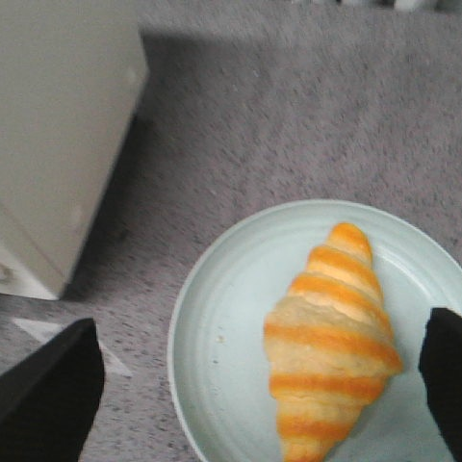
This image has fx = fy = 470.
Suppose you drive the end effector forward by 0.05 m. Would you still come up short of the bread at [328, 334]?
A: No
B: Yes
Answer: B
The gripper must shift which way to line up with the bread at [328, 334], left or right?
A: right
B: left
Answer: A
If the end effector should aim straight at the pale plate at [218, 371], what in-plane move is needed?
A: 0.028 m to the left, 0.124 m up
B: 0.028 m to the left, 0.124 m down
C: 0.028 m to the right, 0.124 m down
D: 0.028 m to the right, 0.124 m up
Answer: B
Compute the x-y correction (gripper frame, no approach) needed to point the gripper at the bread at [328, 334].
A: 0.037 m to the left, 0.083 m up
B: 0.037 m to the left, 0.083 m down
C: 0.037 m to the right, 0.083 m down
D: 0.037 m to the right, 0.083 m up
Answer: C
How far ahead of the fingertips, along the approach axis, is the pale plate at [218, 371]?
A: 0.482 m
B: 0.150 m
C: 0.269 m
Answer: B
